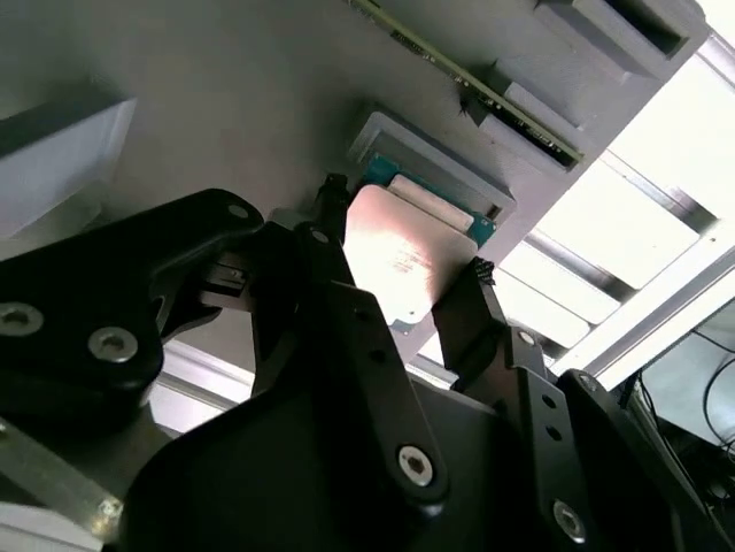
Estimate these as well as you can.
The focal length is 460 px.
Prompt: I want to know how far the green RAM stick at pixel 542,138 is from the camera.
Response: 13cm

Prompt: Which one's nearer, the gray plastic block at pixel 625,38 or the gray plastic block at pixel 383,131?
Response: The gray plastic block at pixel 625,38

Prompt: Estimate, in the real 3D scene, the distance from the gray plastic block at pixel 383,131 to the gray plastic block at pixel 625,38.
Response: 7cm

